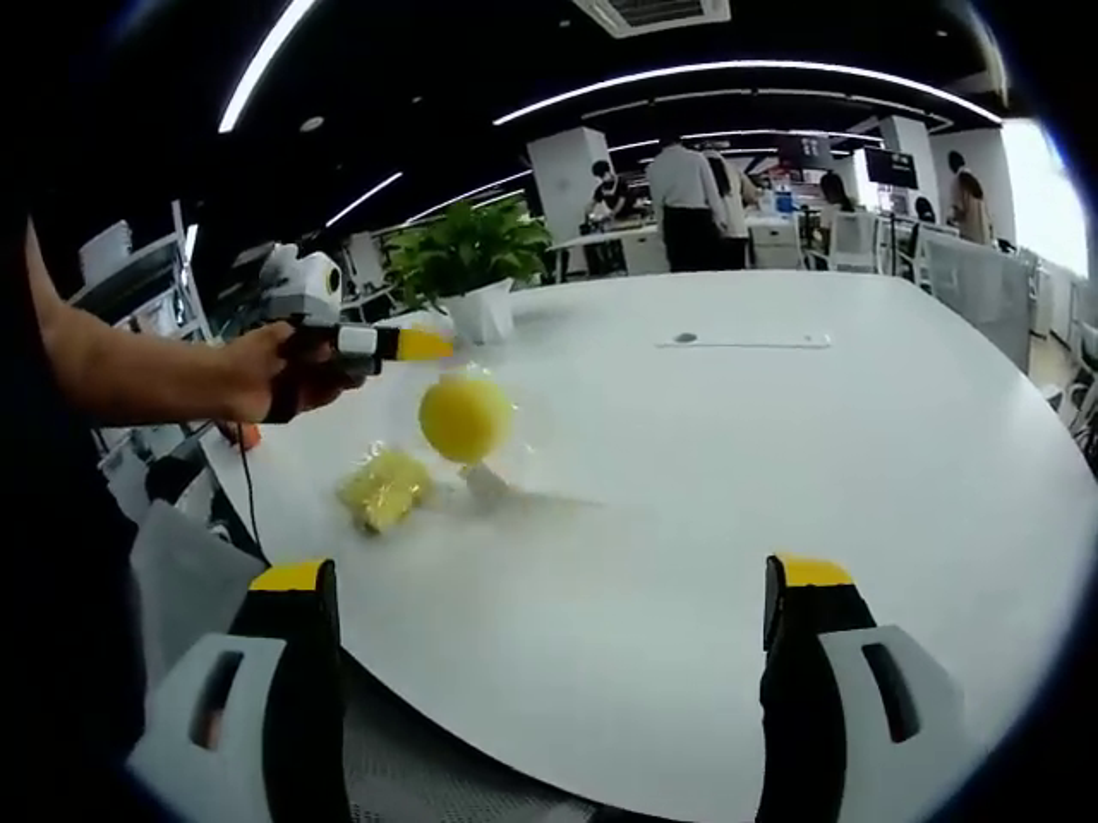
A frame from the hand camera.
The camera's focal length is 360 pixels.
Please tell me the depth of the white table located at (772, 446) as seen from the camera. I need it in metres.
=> 0.301 m
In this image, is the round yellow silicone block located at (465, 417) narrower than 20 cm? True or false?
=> true
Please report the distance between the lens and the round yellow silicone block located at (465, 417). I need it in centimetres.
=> 28.9 cm
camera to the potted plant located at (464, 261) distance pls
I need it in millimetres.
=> 689 mm
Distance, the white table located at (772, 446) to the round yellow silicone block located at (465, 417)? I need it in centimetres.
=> 28.5 cm
